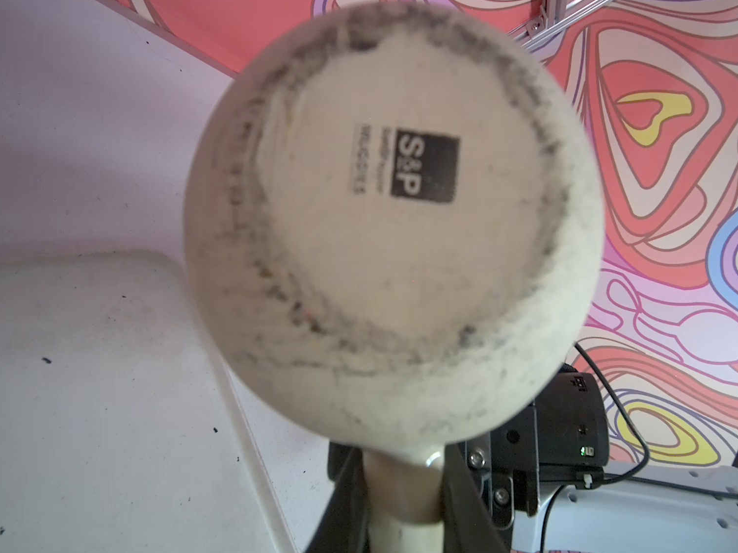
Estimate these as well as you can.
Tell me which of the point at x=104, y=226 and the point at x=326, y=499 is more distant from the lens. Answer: The point at x=326, y=499.
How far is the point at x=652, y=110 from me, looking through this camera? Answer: ~51.0 cm.
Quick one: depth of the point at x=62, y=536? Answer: ~19.8 cm.
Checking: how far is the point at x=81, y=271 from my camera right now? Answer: ~24.1 cm.
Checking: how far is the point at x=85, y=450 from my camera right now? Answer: ~21.5 cm.
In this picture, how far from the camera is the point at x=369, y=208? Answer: ~5.4 cm.
